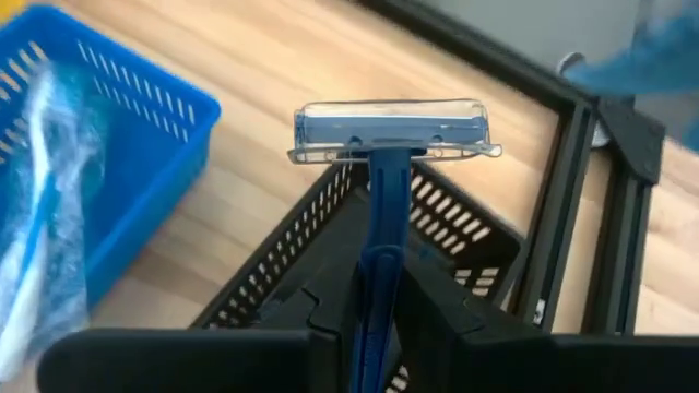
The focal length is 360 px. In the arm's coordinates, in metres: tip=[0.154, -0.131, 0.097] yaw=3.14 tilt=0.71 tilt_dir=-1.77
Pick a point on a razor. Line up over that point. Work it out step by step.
Razor: at (384, 134)
Spot straight below the gripper: (381, 258)
Offset right in the picture ≈ -0.010 m
Offset up in the picture ≈ 0.018 m
Picture right, in the arm's axes = (cos(yaw), sin(yaw)) = (cos(3.14), sin(3.14)) = (-1.000, 0.002)
Picture up, in the arm's axes = (-sin(yaw), cos(yaw)) = (-0.002, -1.000)
Move = offset right · picture right + offset up · picture up = -0.010 · (-1.000, 0.002) + 0.018 · (-0.002, -1.000) = (0.010, -0.018) m
Goal = tip + move = (0.154, -0.131) + (0.010, -0.018) = (0.164, -0.149) m
Length of the move = √(0.010² + (-0.018)²) = 0.021 m
Lined up already (within 0.02 m)? 0.021 ≥ 0.02, so no
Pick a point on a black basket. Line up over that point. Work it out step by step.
Black basket: at (460, 238)
Spot straight below the gripper: (381, 258)
Offset right in the picture ≈ 0.076 m
Offset up in the picture ≈ 0.030 m
Picture right, in the arm's axes = (cos(yaw), sin(yaw)) = (cos(3.14), sin(3.14)) = (-1.000, 0.002)
Picture up, in the arm's axes = (-sin(yaw), cos(yaw)) = (-0.002, -1.000)
Move = offset right · picture right + offset up · picture up = 0.076 · (-1.000, 0.002) + 0.030 · (-0.002, -1.000) = (-0.076, -0.030) m
Goal = tip + move = (0.154, -0.131) + (-0.076, -0.030) = (0.078, -0.161) m
Length of the move = √((-0.076)² + (-0.030)²) = 0.082 m
Lined up already (within 0.02 m)? 0.082 ≥ 0.02, so no
